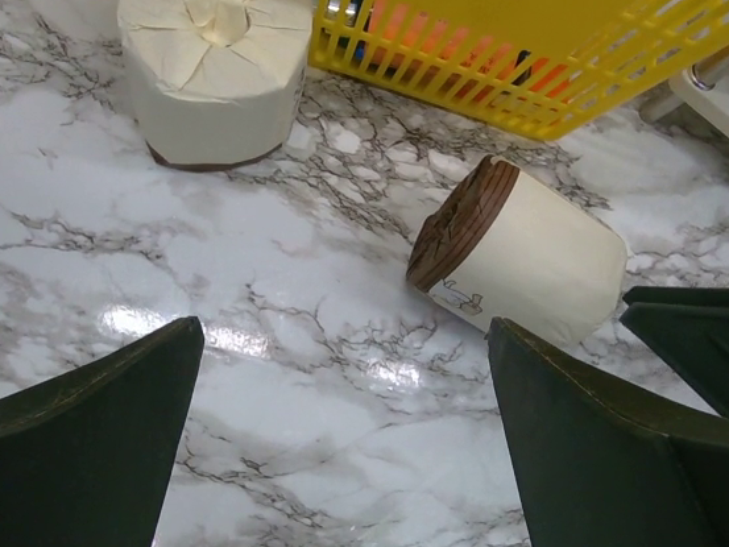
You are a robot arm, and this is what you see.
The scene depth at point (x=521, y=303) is 31.8 centimetres.
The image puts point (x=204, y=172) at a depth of 38.7 centimetres.
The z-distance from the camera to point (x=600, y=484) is 8.1 centimetres.
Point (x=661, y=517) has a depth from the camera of 6.5 centimetres.
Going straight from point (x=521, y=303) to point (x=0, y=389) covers 32.9 centimetres.
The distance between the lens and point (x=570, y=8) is 30.8 centimetres.
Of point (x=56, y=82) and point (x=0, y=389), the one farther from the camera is point (x=56, y=82).
